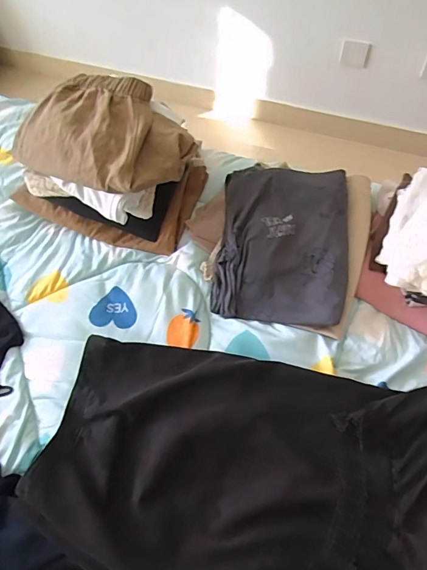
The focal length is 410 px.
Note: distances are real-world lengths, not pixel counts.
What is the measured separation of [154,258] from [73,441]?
37.3cm

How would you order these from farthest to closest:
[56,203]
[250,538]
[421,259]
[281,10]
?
[281,10] → [56,203] → [421,259] → [250,538]

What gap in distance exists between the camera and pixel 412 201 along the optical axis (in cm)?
73.1

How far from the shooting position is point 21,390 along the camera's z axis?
2.397ft

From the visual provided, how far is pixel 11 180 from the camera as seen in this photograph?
0.923 metres

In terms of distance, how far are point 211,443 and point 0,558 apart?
1.105ft

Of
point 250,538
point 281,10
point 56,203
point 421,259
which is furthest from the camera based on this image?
point 281,10

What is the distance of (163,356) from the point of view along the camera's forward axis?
0.699 m

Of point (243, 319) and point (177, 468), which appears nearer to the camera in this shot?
point (177, 468)

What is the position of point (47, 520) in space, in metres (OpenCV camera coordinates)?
(-0.237, 0.337, 0.587)

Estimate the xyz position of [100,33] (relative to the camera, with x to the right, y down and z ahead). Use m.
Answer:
(-0.438, -0.971, 1.584)

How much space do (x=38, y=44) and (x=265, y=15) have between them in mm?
940

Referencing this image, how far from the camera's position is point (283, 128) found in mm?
1653

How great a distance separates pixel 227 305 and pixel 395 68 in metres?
1.098

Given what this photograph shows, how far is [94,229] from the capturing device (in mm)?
864

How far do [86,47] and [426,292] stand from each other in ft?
5.379

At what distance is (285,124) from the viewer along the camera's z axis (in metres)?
1.709

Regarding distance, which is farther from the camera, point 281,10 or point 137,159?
point 281,10

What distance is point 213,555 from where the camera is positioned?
57.6 cm

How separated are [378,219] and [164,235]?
1.391ft

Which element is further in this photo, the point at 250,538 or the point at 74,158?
the point at 74,158

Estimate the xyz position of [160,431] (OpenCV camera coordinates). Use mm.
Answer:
(-84, 233, 654)

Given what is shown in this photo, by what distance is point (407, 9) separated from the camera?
1101mm
